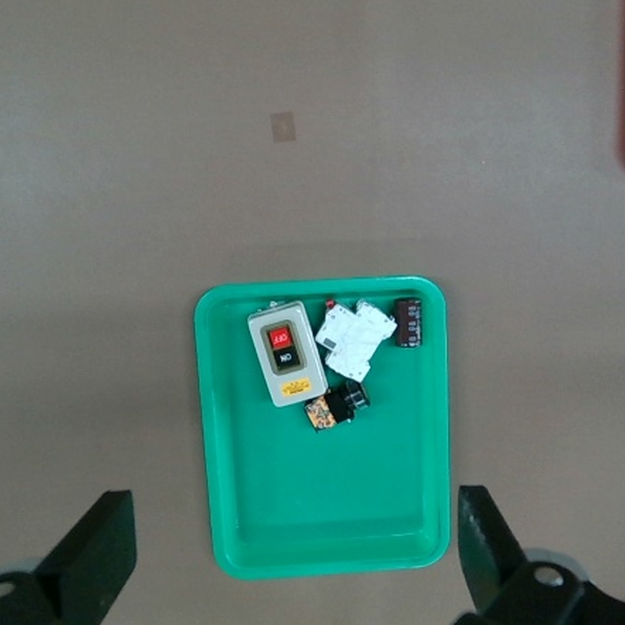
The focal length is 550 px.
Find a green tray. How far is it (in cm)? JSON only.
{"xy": [347, 498], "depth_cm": 62.8}
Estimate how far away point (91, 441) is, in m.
0.609
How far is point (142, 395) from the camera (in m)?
0.604
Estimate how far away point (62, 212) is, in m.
0.573
